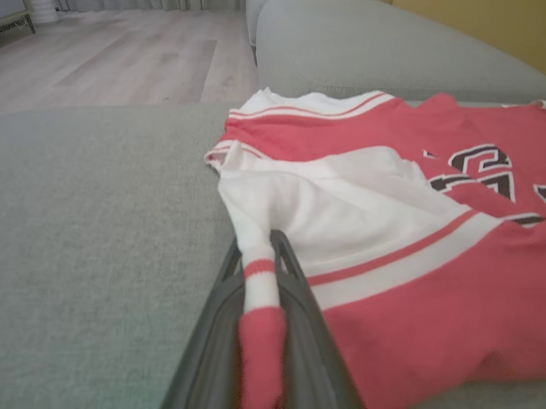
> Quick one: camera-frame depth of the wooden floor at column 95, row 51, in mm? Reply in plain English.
Looking through the camera, the wooden floor at column 95, row 51 is about 1704 millimeters away.
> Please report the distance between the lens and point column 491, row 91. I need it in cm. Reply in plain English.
The depth of point column 491, row 91 is 50 centimeters.
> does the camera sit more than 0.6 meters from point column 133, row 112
no
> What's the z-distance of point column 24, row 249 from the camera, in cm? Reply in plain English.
Measured from the camera, point column 24, row 249 is 14 centimeters away.
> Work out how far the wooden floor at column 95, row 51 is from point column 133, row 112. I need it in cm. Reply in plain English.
As the crow flies, the wooden floor at column 95, row 51 to point column 133, row 112 is 194 centimeters.
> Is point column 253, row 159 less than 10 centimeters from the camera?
no
